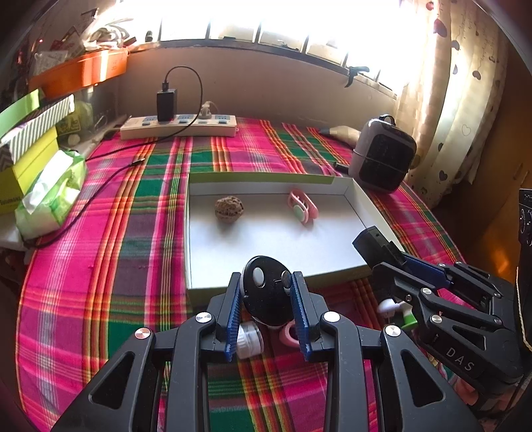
Q: Give me the signed offset of the power strip from the camera along each of the axes x forward, y right, z down, in millimetres.
A: (373, -95, -205)
Q: so where's the walnut relative to the camera? x, y, z please, in millimetres, axes x forward, y right, z down.
A: (213, -39, -18)
Q: Report x, y, z in millimetres for the pink clip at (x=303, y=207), relative to the camera, with axes x forward, y right, z down.
A: (250, 47, -23)
